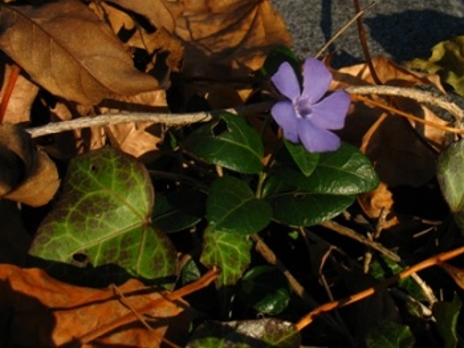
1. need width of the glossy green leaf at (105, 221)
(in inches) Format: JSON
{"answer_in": 2.0}
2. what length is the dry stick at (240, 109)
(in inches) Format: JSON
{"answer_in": 6.1}
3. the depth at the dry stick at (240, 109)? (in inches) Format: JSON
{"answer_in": 17.7}
